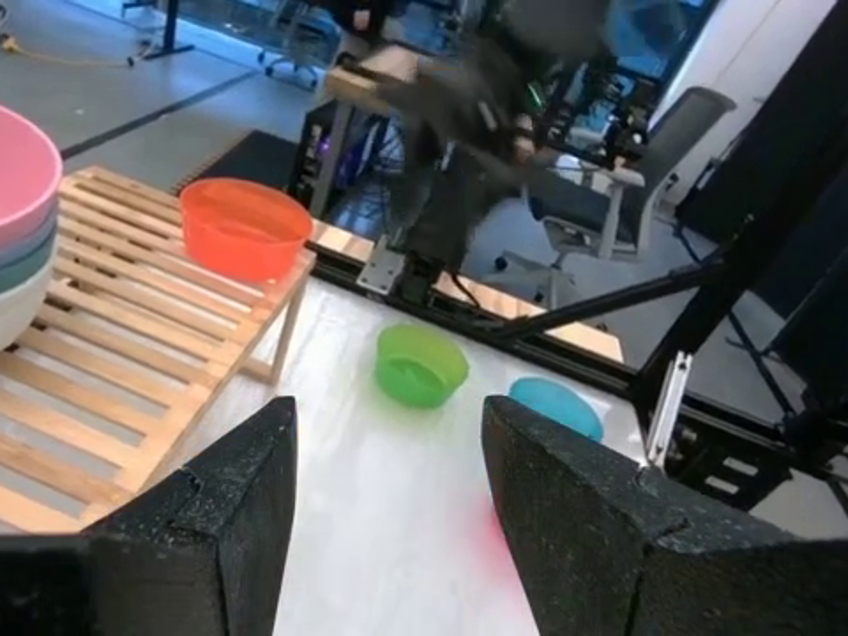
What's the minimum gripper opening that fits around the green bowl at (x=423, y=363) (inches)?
~4.6 inches.
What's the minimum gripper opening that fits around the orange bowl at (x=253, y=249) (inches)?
~4.3 inches.
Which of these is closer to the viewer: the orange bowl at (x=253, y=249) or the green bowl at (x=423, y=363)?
The orange bowl.
